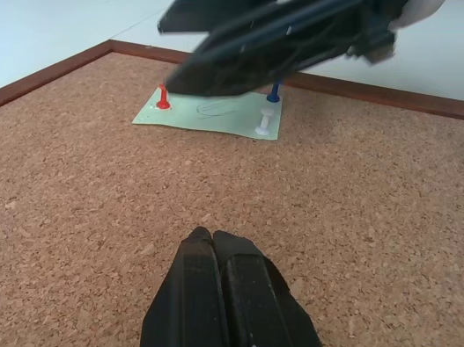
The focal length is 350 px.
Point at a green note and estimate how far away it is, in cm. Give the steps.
Location: (232, 114)
Endpoints: (147, 102), (279, 118)
Size in the image = √((279 − 147)² + (118 − 102)²) = 133 px
Real size ≈ 7.4 cm
Distance from the camera = focal length × real size ÷ size in the image = 350 × 7.4 ÷ 133 = 19.5 cm
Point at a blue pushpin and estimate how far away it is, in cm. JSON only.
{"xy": [273, 97], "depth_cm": 19.4}
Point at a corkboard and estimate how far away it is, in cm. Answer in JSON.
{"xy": [47, 211], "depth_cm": 13.3}
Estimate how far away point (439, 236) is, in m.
0.118
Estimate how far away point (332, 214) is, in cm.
12.8
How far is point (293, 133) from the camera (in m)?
0.170
